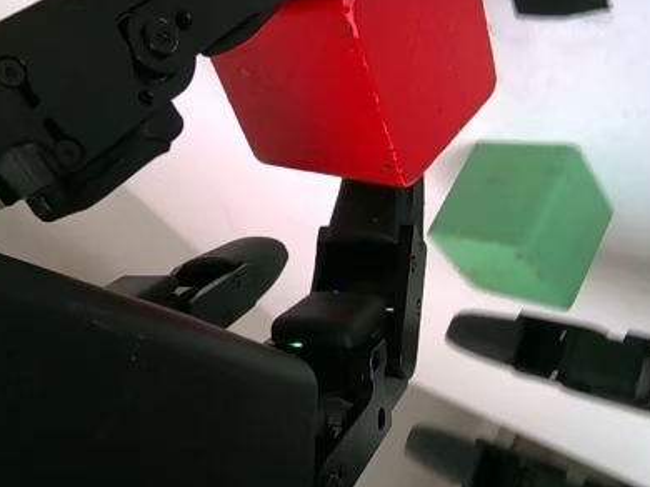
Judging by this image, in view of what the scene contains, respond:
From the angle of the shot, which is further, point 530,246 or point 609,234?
point 609,234

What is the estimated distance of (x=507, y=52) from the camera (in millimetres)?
230

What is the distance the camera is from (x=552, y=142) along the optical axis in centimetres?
26.5

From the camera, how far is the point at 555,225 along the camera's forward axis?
0.260 meters

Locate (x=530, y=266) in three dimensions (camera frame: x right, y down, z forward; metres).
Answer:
(0.076, 0.008, 0.255)

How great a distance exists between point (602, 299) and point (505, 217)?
0.142 meters

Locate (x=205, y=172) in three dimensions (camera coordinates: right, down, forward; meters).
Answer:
(-0.105, -0.062, 0.568)

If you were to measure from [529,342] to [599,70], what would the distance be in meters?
0.120

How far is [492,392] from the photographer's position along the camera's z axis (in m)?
0.709

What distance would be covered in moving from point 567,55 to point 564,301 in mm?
102

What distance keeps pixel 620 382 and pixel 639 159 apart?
84 mm

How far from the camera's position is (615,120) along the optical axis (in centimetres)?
23.6

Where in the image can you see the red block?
[362,49]

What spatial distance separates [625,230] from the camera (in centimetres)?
29.7

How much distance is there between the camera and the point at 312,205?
1.607 ft

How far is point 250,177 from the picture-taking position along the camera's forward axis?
508 millimetres
